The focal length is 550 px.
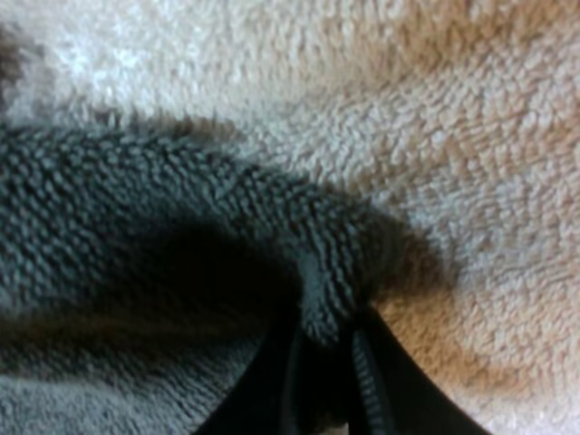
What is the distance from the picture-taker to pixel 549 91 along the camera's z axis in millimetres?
99

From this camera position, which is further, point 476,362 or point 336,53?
point 476,362

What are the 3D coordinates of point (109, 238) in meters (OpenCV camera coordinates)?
(-0.040, 0.003, 0.117)

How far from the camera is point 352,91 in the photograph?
10.3 cm

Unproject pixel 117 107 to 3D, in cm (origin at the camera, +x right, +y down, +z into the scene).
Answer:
(-3.6, -2.4, 11.3)

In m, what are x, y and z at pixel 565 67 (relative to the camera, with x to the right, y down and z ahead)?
(0.047, -0.028, 0.097)

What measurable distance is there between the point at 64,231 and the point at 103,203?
10 millimetres

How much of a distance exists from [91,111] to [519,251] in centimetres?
9.3

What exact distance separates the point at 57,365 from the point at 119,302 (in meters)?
0.026

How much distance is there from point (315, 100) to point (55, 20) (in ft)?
0.165

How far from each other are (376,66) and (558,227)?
0.162 feet

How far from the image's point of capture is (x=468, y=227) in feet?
0.374

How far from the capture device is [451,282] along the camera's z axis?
0.396 ft

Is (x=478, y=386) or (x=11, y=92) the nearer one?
(x=11, y=92)

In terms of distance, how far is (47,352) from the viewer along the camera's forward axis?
130 mm

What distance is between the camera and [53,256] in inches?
4.60

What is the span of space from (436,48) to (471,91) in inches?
0.40

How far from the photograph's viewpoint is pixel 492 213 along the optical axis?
11.2cm

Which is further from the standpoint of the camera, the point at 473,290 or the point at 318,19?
the point at 473,290

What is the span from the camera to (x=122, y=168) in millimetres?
113

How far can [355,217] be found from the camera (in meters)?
0.115
